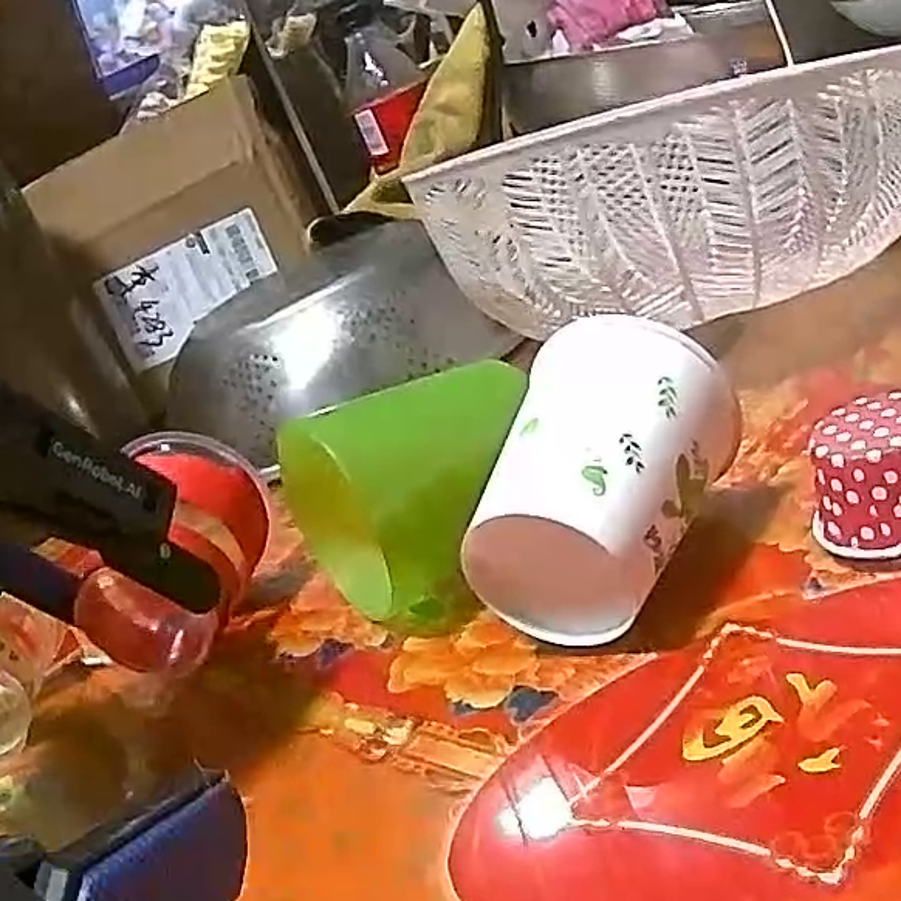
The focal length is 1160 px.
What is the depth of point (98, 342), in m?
0.67
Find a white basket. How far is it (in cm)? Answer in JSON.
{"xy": [745, 191], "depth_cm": 40.3}
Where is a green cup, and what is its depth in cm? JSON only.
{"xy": [383, 477], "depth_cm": 34.8}
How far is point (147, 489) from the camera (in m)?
0.29
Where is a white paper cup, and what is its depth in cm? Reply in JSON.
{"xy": [624, 435], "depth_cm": 31.3}
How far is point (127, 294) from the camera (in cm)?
74.2
